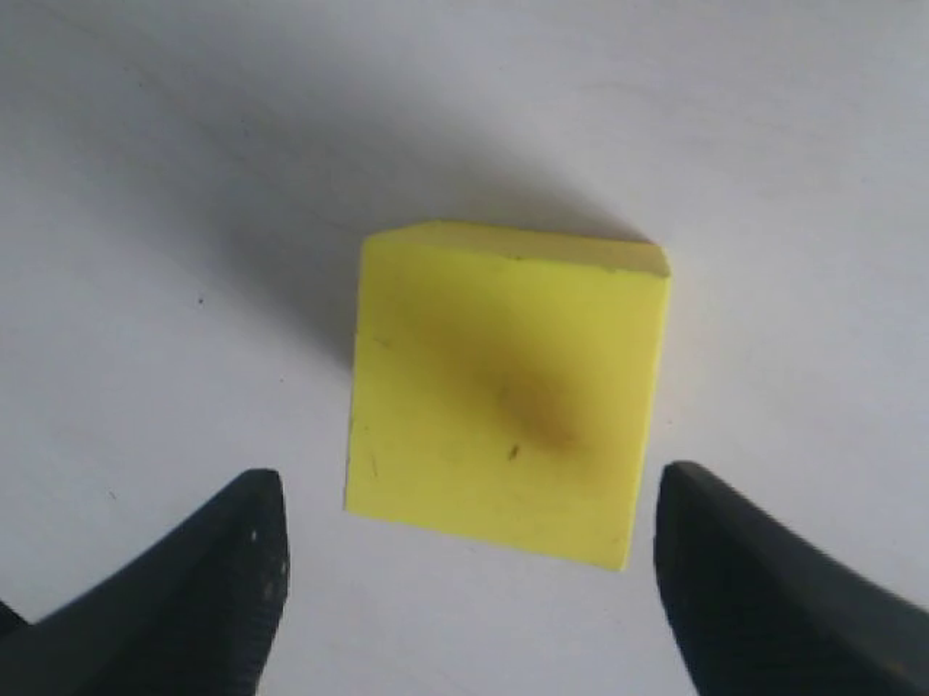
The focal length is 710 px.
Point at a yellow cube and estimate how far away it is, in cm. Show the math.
Position in the image: (508, 344)
Opposite edges: (354, 367), (649, 408)
Apparent size = sqrt((649 - 354)^2 + (408 - 367)^2) = 298 px
Real size: about 5.9 cm
Depth = focal length * real size / apparent size = 710 * 5.9 / 298 = 14.1 cm
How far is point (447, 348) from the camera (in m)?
0.142
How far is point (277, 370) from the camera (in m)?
0.222
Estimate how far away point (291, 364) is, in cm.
22.1
